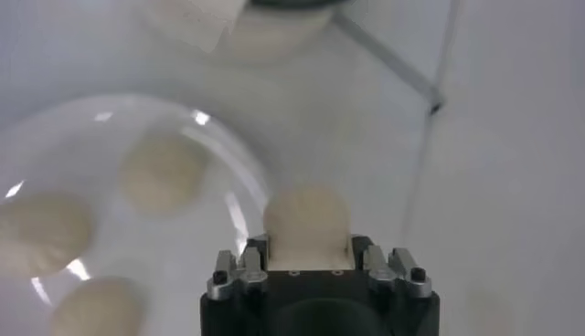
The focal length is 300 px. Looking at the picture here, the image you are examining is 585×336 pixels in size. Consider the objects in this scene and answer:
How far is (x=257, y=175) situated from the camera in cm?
35.4

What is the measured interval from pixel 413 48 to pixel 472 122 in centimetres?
15.6

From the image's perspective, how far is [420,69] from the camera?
0.456 m

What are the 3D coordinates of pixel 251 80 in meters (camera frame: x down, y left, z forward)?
(-0.112, 0.054, 0.373)

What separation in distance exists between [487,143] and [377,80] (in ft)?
0.749

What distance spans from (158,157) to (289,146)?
0.154 metres

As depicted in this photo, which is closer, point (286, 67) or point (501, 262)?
point (286, 67)

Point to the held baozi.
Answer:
(306,224)

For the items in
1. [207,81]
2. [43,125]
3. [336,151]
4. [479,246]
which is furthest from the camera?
[479,246]

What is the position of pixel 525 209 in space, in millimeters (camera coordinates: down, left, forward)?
(66, -401, 525)

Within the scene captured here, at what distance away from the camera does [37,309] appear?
0.297 meters

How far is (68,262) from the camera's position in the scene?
0.943 ft

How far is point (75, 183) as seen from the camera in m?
0.307

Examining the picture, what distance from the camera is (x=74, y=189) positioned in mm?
307

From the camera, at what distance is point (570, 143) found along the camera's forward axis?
0.567m

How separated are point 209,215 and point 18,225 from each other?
0.571ft

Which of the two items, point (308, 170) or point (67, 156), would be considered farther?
point (308, 170)

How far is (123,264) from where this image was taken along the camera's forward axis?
0.322m
